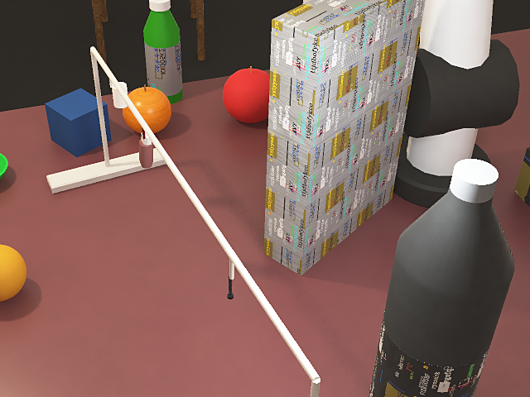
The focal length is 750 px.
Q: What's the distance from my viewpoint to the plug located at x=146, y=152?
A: approximately 795 mm
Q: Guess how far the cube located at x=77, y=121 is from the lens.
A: approximately 1015 mm
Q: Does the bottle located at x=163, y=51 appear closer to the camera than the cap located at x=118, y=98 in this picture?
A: no
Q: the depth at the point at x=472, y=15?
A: approximately 862 mm
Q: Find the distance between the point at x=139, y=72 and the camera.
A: approximately 2842 mm
